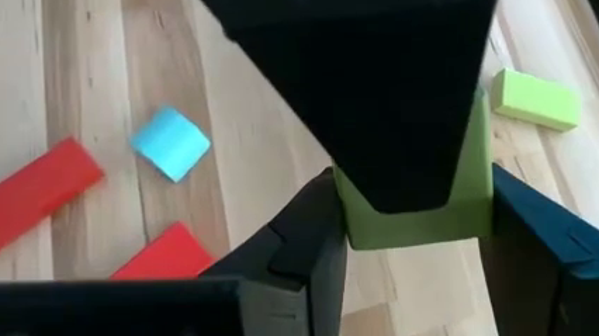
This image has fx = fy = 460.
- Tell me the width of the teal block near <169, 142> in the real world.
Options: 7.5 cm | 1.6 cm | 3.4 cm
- 3.4 cm
